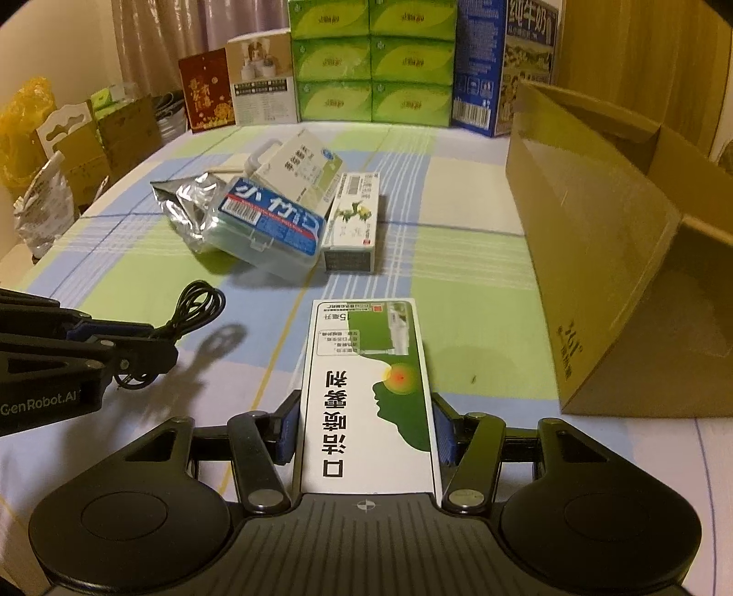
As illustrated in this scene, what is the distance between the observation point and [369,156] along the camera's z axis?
0.416 m

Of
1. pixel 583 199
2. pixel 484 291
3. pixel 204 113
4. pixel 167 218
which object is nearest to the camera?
pixel 583 199

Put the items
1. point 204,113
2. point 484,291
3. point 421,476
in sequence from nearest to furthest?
point 421,476 < point 484,291 < point 204,113

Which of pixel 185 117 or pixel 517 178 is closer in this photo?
pixel 517 178

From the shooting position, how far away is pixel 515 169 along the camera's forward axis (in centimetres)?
33.1

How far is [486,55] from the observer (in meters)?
0.390

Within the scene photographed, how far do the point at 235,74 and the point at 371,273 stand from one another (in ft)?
1.697

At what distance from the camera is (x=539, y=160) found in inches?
9.37

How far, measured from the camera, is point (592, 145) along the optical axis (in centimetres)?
13.8

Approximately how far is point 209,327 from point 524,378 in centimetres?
20.8

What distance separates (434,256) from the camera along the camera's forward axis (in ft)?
0.890

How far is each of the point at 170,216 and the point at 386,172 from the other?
24.7 cm

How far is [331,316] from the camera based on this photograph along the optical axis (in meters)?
0.157

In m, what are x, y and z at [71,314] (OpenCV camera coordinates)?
(-0.152, -0.002, 0.129)

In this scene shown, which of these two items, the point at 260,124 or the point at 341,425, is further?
the point at 260,124

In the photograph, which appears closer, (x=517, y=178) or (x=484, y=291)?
(x=484, y=291)

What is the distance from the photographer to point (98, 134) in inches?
29.38

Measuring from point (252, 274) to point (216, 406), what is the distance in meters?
0.117

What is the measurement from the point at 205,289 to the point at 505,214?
0.283 meters

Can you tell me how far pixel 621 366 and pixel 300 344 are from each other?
182 mm

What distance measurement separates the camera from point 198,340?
0.214 metres

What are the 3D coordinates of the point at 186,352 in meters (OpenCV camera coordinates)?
(-0.118, 0.023, 0.206)

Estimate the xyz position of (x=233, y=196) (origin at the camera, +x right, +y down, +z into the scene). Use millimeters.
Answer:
(-92, -84, 217)
